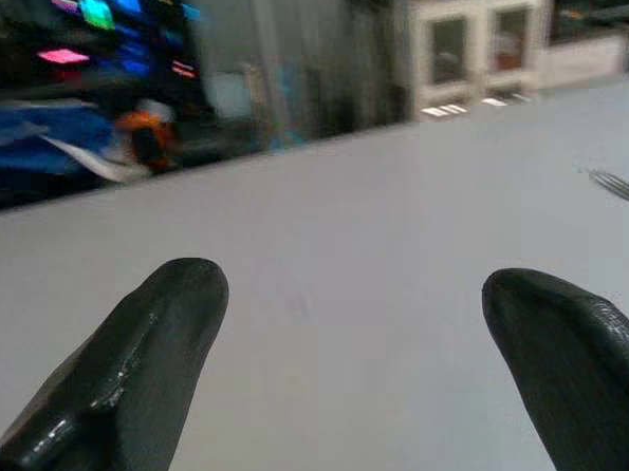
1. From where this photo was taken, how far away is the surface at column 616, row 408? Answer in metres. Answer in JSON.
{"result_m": 0.061}
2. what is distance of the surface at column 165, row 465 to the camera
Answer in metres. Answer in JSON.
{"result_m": 0.074}
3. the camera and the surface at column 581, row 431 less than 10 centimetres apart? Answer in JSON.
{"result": true}
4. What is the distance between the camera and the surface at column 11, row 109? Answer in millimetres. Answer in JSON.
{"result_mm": 807}
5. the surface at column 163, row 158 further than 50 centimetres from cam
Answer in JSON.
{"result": true}
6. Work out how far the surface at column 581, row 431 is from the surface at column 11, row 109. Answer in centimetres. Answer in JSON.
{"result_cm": 98.8}
